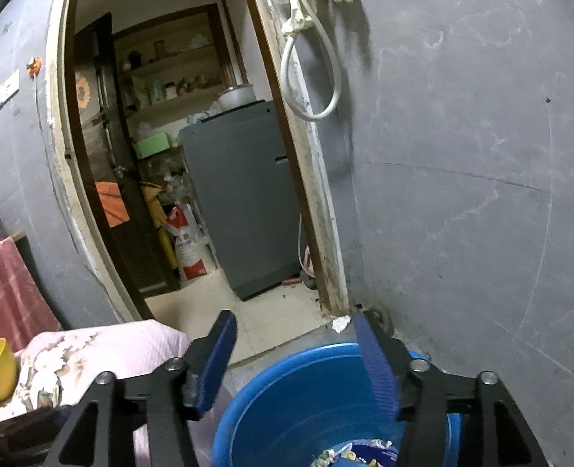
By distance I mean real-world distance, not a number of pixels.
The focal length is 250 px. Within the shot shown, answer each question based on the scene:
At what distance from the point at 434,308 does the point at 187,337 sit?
59.3cm

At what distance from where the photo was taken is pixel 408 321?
2.297 feet

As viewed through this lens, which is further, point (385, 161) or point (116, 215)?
point (116, 215)

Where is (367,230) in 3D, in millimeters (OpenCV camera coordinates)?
(258, -12, 784)

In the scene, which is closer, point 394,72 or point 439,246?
point 394,72

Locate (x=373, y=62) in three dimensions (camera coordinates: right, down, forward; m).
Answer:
(0.200, -0.411, 0.474)

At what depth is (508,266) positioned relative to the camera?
1.073 feet

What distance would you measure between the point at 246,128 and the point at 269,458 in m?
1.07

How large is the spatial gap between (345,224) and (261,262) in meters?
0.50

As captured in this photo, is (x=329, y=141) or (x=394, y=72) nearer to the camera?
(x=394, y=72)

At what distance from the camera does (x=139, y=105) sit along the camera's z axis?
57.62 inches

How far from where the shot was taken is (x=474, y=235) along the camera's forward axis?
0.40 meters

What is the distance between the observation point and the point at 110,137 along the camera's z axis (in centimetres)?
113.0

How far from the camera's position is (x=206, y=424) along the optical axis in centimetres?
23.3

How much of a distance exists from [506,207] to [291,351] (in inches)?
31.01

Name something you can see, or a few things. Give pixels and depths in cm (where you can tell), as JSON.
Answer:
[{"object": "grey fridge", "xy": [247, 207], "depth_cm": 106.6}, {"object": "scraps", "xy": [361, 465]}, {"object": "doorway", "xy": [197, 223]}, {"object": "white scrap", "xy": [340, 324], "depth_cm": 87.1}]

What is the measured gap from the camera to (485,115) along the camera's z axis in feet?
0.95

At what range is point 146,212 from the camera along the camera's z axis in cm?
132.1
